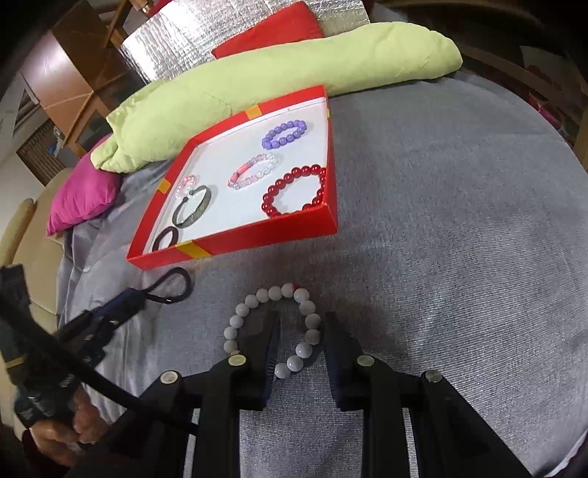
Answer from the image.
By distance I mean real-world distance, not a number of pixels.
distance from the spot at column 283, row 312 to the spot at column 386, row 178:
136 millimetres.
distance from the spot at column 390, row 161 to the spot at column 378, row 391:
188 millimetres.
distance from the spot at column 214, row 332 to the spot at column 415, row 88:
410 millimetres.
the spot at column 283, row 312 or the spot at column 386, row 178 farther away:
The spot at column 386, row 178.
far object the spot at column 378, row 391 vs the spot at column 214, row 332:
The spot at column 214, row 332.
camera range gap the spot at column 415, row 88 over the spot at column 321, row 402:
128 millimetres.
depth of the spot at column 390, row 161:
180 millimetres.
